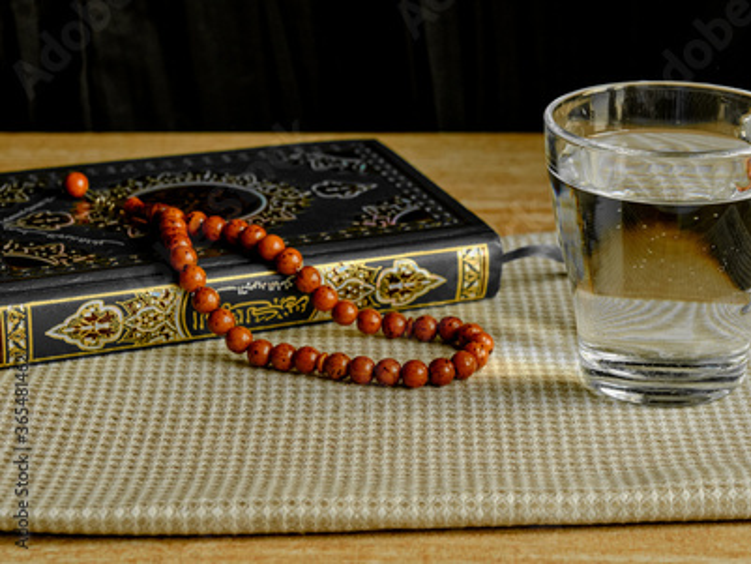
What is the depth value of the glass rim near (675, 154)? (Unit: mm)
about 476 mm
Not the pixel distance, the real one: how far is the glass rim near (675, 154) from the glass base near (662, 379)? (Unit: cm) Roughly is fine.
about 8 cm
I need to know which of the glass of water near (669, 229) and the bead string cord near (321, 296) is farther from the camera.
the bead string cord
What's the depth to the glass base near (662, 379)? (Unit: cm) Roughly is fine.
about 52 cm
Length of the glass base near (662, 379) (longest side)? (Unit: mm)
about 50 mm
